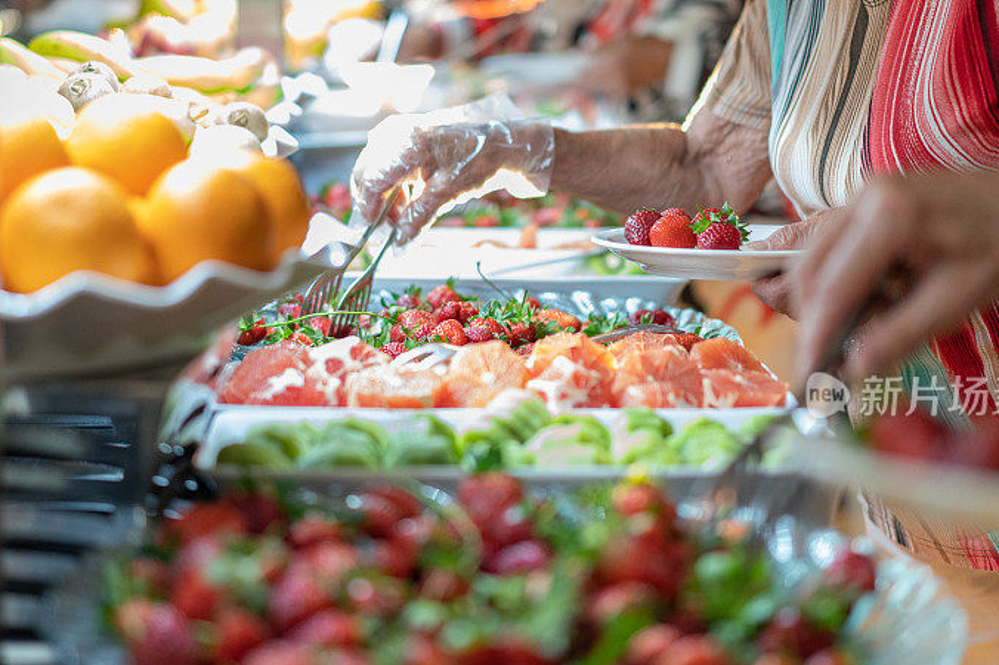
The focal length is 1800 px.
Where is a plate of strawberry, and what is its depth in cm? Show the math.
Position in the image: (695, 244)
Endpoints: (591, 237), (798, 254)
Apparent size = √((798 − 591)² + (254 − 237)²) = 208 px
Real size ≈ 15.9 cm
Distance from the camera = focal length × real size ÷ apparent size = 1800 × 15.9 ÷ 208 = 137.6 cm
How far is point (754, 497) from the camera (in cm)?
94.5
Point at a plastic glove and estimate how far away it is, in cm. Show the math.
Position in the image: (451, 161)
Endpoints: (350, 186), (553, 135)
Apparent size = √((553 − 350)² + (186 − 135)²) = 209 px
Real size ≈ 18.2 cm
Distance from the camera = focal length × real size ÷ apparent size = 1800 × 18.2 ÷ 209 = 156.7 cm
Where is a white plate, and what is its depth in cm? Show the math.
Position in the image: (133, 315)
Endpoints: (6, 342), (328, 268)
Apparent size = √((328 − 6)² + (342 − 268)²) = 330 px
Real size ≈ 15.8 cm
Distance from the camera = focal length × real size ÷ apparent size = 1800 × 15.8 ÷ 330 = 86.2 cm
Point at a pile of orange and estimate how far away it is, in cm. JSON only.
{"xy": [129, 200], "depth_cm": 91.9}
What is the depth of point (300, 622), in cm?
80.0
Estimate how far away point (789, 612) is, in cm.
81.7
